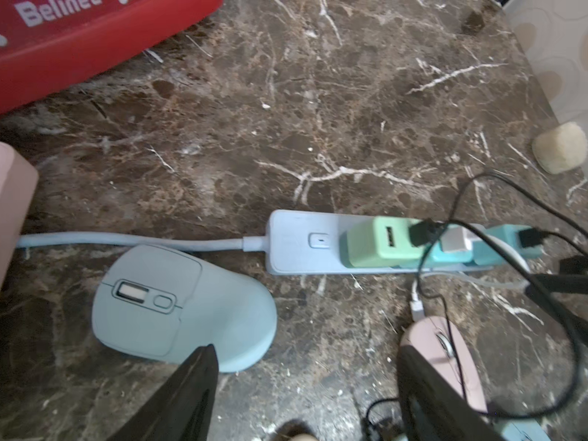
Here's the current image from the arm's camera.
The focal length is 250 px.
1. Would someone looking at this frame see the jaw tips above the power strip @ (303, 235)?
no
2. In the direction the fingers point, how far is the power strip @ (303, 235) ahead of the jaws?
0.10 m
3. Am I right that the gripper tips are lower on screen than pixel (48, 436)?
no
